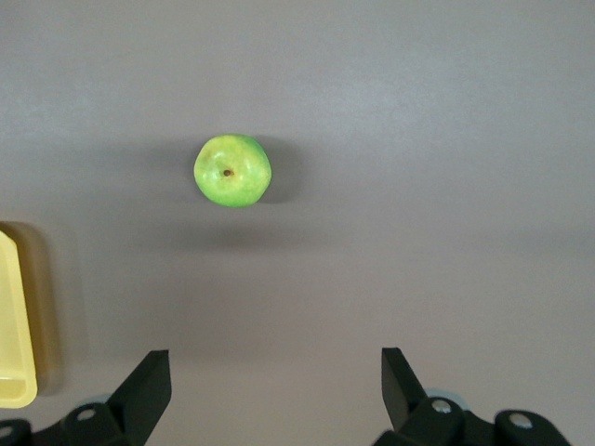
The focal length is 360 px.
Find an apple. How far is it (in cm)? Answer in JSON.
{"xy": [232, 166], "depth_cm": 36.8}
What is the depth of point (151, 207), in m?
0.448
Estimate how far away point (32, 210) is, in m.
0.454
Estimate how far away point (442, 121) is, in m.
0.410
